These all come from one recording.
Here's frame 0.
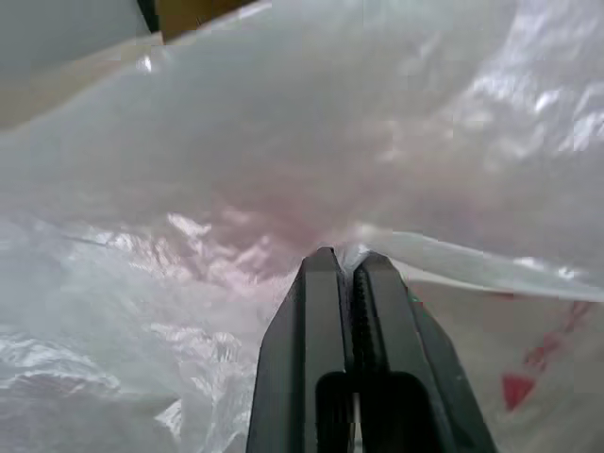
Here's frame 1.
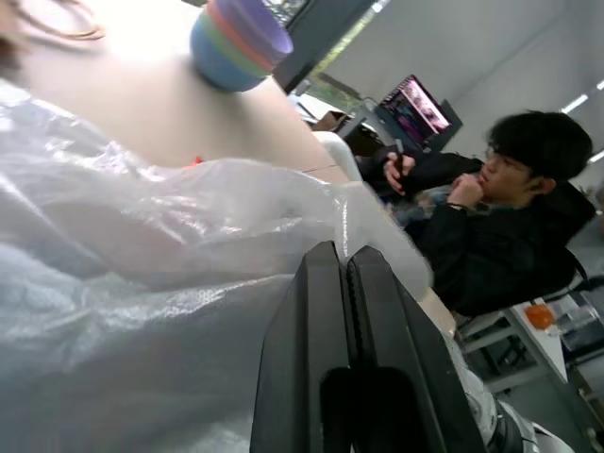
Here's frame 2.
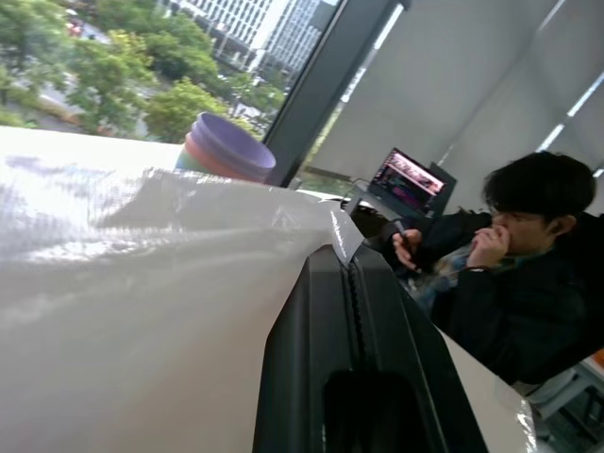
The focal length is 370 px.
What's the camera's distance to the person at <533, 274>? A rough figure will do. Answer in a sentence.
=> From the viewpoint of this photo, the person at <533, 274> is 86cm away.
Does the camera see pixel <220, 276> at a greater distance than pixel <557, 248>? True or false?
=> False.
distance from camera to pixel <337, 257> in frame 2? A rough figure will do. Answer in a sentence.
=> The depth of pixel <337, 257> in frame 2 is 9cm.
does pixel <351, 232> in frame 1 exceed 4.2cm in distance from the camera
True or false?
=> True.
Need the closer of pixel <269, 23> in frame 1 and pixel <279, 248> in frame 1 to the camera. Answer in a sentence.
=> When pixel <269, 23> in frame 1 and pixel <279, 248> in frame 1 are compared by distance to the camera, the closer is pixel <279, 248> in frame 1.
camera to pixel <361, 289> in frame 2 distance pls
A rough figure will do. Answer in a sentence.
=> As far as I can tell, pixel <361, 289> in frame 2 is 7cm from the camera.
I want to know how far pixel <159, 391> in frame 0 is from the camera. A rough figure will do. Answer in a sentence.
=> The camera's distance to pixel <159, 391> in frame 0 comes out to 10cm.
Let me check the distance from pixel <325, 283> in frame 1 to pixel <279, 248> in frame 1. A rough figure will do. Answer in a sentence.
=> The estimated distance from pixel <279, 248> in frame 1 to pixel <325, 283> in frame 1 is 3cm.
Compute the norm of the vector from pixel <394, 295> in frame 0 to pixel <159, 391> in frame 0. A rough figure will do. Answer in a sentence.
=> The distance separating pixel <394, 295> in frame 0 and pixel <159, 391> in frame 0 is roughly 7cm.
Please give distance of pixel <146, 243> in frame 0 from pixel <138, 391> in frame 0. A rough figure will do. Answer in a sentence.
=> Going straight from pixel <146, 243> in frame 0 to pixel <138, 391> in frame 0 covers 7cm.
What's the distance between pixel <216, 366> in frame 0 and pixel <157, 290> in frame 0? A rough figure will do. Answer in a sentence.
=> From pixel <216, 366> in frame 0 to pixel <157, 290> in frame 0 it is 4cm.
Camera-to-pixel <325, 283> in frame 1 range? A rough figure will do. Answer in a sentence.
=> Pixel <325, 283> in frame 1 is at a depth of 8cm.
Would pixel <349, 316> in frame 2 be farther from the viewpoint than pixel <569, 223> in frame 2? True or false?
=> False.
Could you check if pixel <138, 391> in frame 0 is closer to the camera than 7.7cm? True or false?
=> False.
